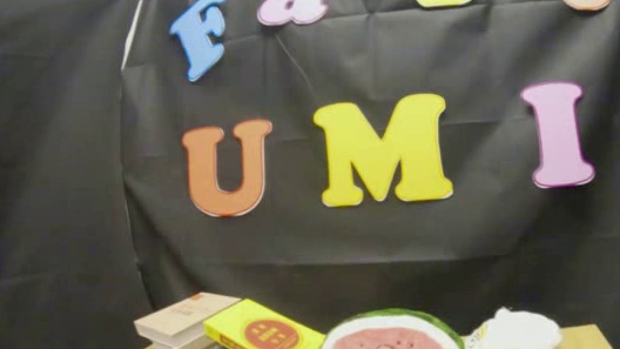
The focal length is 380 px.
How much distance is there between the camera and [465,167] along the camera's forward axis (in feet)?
2.973

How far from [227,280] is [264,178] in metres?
0.395

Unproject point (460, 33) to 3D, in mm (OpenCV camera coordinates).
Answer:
(380, -455, 917)

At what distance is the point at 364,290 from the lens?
3.270 ft

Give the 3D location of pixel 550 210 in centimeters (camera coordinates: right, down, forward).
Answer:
(59.6, 10.4, 80.9)

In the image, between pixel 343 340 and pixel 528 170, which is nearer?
pixel 343 340

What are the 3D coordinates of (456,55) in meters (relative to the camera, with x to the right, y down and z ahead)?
(0.370, -0.376, 0.926)

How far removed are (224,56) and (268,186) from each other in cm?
52.8

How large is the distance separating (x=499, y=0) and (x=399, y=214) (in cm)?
75.5

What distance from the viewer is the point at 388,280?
972 mm

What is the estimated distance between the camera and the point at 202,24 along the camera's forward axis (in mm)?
1265

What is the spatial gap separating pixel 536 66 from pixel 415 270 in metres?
0.713

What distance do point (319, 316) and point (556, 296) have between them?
2.221 feet

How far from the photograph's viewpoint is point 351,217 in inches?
40.40

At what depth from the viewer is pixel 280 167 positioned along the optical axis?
112.1 cm

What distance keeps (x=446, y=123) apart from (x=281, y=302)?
30.04 inches

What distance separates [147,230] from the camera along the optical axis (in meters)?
1.304

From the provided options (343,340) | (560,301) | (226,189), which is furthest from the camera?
(226,189)

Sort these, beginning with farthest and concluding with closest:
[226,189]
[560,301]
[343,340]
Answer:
[226,189]
[560,301]
[343,340]

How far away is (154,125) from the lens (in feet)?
4.261

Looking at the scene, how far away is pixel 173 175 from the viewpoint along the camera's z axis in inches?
49.86

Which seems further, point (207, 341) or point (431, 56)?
point (431, 56)
